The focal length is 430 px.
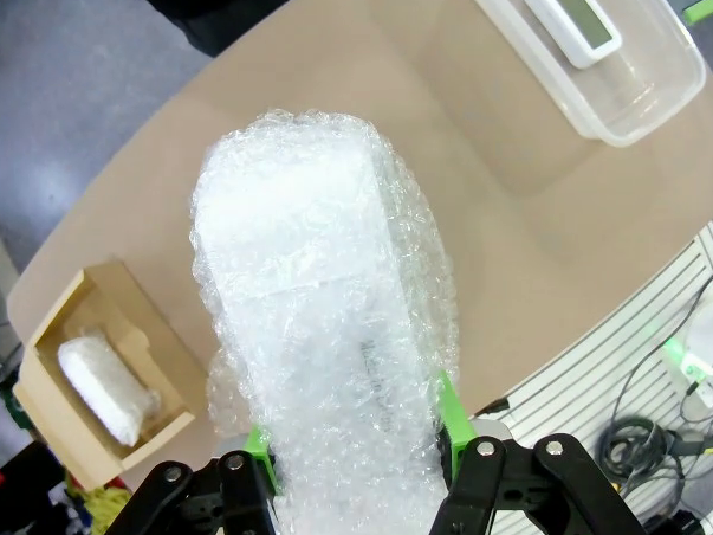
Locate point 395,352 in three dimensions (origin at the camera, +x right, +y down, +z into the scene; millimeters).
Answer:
(10, 22, 109)

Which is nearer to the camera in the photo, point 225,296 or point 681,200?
point 225,296

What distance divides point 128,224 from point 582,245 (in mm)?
625

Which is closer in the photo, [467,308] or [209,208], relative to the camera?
[209,208]

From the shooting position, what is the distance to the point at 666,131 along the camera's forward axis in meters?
0.474

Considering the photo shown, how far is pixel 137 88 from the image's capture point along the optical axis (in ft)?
4.722

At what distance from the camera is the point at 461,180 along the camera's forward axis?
0.512 meters

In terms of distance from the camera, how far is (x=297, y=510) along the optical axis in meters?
0.119

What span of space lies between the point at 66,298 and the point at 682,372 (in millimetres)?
1031

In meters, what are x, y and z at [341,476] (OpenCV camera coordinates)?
(-0.005, 0.062, 0.117)

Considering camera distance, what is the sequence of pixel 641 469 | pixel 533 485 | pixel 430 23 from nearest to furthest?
pixel 533 485, pixel 430 23, pixel 641 469

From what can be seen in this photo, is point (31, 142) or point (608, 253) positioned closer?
point (608, 253)

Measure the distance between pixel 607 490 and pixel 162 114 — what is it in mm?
616

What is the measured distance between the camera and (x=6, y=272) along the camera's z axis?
1599 mm

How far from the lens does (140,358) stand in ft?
1.900

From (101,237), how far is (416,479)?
60.8 cm

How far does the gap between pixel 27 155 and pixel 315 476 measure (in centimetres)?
212.5

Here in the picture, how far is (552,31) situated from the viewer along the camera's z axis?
1.496 ft

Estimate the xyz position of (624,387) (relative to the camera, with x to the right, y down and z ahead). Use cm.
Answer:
(47.5, 20.9, 63.6)

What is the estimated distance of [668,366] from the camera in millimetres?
644

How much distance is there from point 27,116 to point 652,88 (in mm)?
2242

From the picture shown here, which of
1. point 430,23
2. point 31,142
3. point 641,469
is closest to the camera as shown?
point 430,23

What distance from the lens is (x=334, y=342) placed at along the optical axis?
10.8cm
